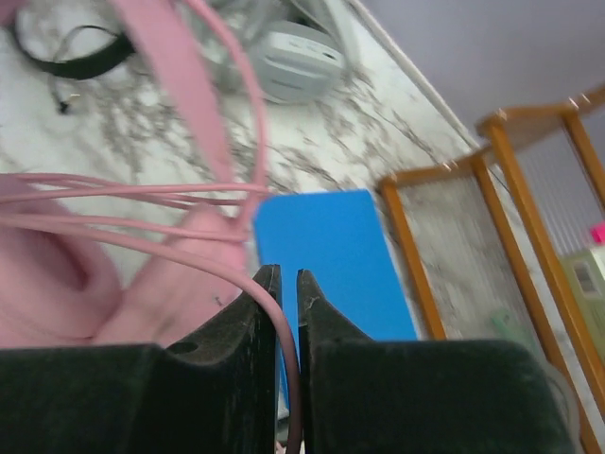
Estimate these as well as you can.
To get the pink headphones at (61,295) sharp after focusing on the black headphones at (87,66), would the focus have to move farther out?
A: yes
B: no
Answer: B: no
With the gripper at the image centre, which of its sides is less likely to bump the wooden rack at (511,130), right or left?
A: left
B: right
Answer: A: left
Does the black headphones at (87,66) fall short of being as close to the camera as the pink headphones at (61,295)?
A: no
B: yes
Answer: B: yes
